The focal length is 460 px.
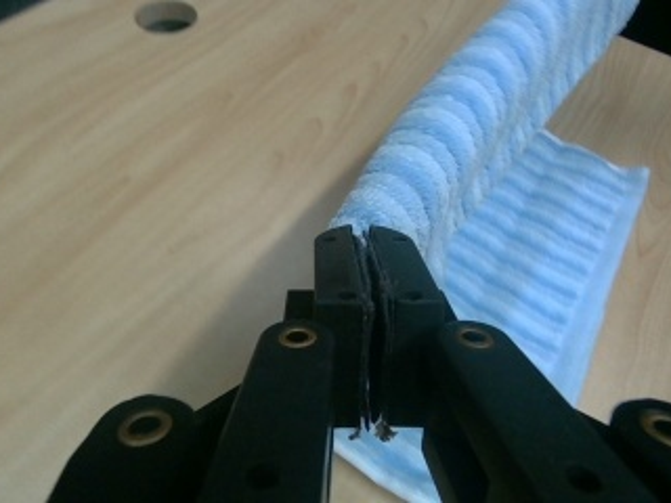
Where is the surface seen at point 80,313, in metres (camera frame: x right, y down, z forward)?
(-0.129, 0.031, 0.224)

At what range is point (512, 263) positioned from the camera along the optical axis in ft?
0.89

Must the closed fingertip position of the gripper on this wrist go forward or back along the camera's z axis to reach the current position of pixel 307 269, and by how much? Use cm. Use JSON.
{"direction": "forward", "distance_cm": 14.0}

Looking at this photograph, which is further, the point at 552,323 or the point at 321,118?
the point at 321,118

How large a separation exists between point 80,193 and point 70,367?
0.11m

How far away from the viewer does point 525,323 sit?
9.83 inches

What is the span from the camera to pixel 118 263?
9.53 inches

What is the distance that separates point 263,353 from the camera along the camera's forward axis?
70mm

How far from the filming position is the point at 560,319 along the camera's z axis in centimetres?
25.4

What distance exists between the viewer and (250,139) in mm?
302

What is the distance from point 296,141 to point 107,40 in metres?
0.18

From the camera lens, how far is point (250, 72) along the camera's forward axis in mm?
340

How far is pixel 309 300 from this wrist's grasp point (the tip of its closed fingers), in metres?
0.02

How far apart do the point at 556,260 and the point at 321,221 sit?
142mm

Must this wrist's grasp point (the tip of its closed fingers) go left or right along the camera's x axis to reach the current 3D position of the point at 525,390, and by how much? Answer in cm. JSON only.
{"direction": "right", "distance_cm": 2.1}

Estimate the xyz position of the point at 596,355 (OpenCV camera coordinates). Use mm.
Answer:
(138, 55, 245)

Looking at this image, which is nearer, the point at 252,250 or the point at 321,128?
the point at 252,250

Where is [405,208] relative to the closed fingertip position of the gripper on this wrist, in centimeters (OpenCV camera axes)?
(1.9, -2.2, 4.2)

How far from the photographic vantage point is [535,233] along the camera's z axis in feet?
0.94

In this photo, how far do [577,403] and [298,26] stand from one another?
340 mm

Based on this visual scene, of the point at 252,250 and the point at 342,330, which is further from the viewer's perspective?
the point at 252,250

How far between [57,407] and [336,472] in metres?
0.13

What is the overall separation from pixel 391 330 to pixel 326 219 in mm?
195

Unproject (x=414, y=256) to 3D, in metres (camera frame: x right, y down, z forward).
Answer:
(0.017, 0.001, 0.099)

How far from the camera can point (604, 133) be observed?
0.35 metres

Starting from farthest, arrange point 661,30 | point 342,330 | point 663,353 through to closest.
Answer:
point 661,30
point 663,353
point 342,330

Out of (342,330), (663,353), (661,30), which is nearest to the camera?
(342,330)
